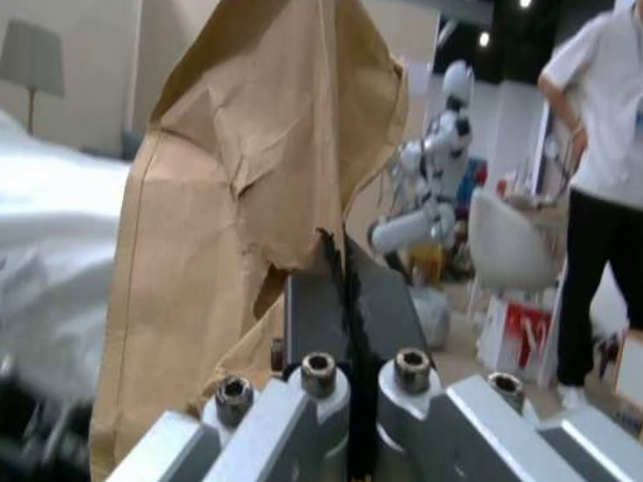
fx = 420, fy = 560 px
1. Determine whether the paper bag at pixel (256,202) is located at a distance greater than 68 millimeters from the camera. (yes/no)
Yes
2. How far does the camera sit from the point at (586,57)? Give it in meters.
That's 1.977 meters.
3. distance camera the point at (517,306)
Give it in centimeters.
The depth is 213.5 centimeters.
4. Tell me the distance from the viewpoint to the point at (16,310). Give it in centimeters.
The camera is 41.2 centimeters from the point at (16,310).
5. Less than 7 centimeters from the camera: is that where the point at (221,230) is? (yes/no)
No
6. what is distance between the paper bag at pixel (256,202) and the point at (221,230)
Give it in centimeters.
I'd say 1.7 centimeters.
